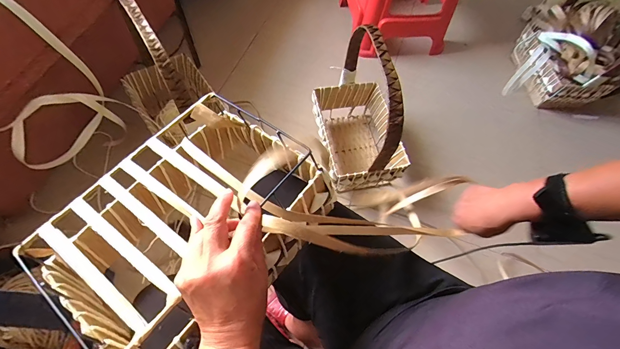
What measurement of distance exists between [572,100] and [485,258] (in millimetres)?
817

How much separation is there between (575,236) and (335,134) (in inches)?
30.80

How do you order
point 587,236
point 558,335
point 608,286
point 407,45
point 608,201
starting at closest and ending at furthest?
point 558,335
point 608,286
point 608,201
point 587,236
point 407,45

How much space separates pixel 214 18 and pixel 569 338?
169.9 cm

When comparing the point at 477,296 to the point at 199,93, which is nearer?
the point at 477,296

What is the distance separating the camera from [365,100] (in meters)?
1.157

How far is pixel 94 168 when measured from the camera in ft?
3.411

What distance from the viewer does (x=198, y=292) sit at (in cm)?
26.9

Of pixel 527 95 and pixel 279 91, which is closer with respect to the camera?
pixel 279 91

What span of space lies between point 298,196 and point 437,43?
52.18 inches

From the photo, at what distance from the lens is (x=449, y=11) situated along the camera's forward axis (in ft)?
4.051

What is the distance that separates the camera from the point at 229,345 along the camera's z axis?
0.273 metres

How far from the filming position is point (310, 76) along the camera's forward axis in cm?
112.7

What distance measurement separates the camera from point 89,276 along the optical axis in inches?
12.50

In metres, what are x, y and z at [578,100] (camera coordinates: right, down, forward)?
(1.080, -0.298, 1.250)

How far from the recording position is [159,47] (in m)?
0.726

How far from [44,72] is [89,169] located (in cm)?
38.6

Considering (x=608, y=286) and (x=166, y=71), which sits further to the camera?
(x=166, y=71)

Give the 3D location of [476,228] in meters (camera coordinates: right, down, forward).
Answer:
(0.264, 0.086, 0.495)

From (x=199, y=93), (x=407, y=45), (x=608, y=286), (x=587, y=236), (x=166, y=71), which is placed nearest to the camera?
(x=608, y=286)

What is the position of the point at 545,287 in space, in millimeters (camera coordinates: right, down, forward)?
(192, 92, 254)

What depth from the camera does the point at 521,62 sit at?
1.383 m

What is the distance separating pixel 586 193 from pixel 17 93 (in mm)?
1082
